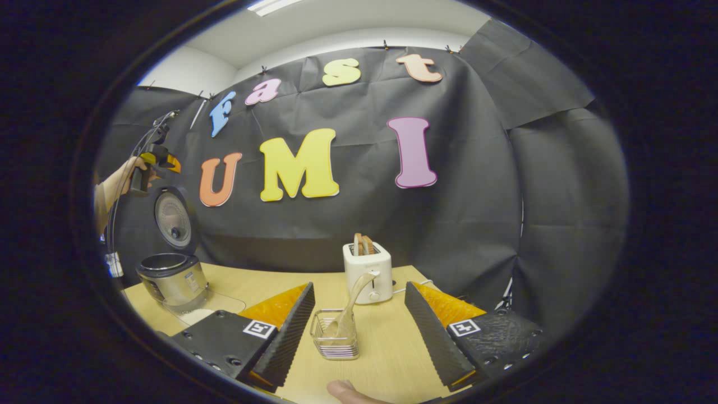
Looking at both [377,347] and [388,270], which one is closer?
[377,347]

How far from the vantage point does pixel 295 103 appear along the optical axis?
2.259ft

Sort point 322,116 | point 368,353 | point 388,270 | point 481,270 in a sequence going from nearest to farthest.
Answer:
point 368,353 → point 388,270 → point 481,270 → point 322,116

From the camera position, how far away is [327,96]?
66.8 cm

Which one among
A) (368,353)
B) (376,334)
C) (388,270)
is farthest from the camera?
(388,270)

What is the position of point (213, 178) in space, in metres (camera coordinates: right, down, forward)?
(-0.758, -0.242, 0.742)

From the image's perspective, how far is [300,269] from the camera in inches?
27.93

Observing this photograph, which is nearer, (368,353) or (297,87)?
(368,353)

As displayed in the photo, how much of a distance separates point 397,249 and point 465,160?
1.543 feet

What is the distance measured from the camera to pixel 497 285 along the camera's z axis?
507 mm

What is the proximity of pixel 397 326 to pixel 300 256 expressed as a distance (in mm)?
492

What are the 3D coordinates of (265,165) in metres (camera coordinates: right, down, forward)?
(-0.395, -0.263, 0.707)

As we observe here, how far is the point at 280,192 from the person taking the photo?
2.288ft

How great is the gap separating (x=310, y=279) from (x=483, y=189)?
2.486 ft

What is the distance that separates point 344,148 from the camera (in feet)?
2.13

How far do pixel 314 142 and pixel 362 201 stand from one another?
330 mm

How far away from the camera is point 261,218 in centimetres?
70.6

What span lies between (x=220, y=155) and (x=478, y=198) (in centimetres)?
124.3

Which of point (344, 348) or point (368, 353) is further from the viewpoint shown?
point (368, 353)

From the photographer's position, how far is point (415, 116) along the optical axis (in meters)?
0.60

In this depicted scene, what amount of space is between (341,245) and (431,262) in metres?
0.36

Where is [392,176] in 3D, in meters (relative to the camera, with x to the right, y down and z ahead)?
(0.131, -0.168, 0.621)

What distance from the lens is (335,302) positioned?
1.542ft
